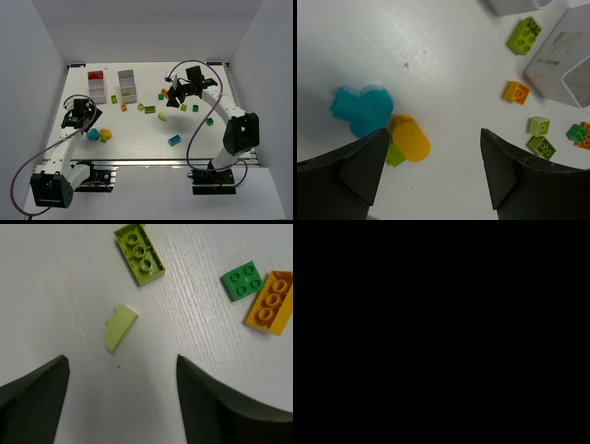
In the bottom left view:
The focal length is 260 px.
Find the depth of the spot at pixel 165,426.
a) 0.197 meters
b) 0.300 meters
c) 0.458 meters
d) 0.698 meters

b

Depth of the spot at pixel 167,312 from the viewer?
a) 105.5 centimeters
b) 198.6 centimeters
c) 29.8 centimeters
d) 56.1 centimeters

c

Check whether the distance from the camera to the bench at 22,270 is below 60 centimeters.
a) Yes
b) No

a

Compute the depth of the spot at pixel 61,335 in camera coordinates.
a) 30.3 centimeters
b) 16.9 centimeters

a

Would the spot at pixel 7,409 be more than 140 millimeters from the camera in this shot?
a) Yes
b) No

b

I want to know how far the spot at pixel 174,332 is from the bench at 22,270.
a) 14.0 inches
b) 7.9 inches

b

